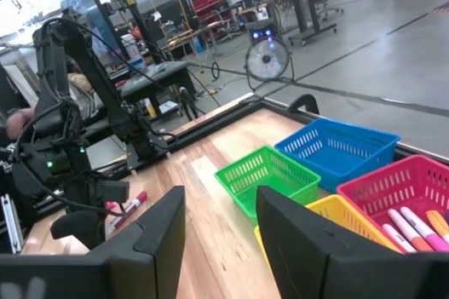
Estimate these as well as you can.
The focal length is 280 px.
Holding the gripper in place, would the red slotted bin at [417, 184] need a rightward shift to come in line with it?
Options: No | Yes
No
Relative to the yellow cap at [436, 219], where is the green bin at [264, 168] along the camera's left/right, up/down and forward/back axes?
Options: 5.5 in to the left / 1.7 in down / 8.0 in forward | 5.5 in to the left / 1.7 in up / 8.0 in forward | 5.5 in to the right / 1.7 in down / 8.0 in forward | 5.5 in to the right / 1.7 in up / 8.0 in forward
5.5 in to the left / 1.7 in up / 8.0 in forward
How does the green bin at [264, 168] compare with the red slotted bin at [417, 184] in distance from the camera? Answer closer or farther.
Options: farther | closer
farther
